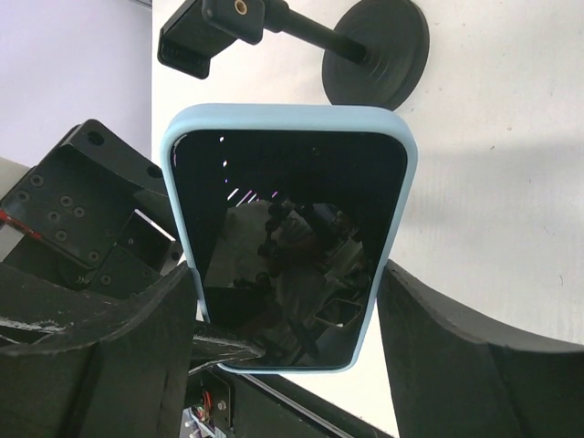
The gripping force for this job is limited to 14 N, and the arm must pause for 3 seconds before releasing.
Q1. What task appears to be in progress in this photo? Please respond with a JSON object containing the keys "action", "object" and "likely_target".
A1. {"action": "placing or removing", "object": "phone", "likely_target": "black stand"}

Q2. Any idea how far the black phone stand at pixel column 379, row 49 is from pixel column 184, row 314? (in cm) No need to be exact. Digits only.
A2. 29

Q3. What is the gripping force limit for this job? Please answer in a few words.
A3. A limit of 14 N.

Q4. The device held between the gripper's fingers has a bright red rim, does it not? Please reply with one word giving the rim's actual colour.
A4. Blue

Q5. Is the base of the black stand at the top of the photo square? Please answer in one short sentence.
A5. No, the base is round.

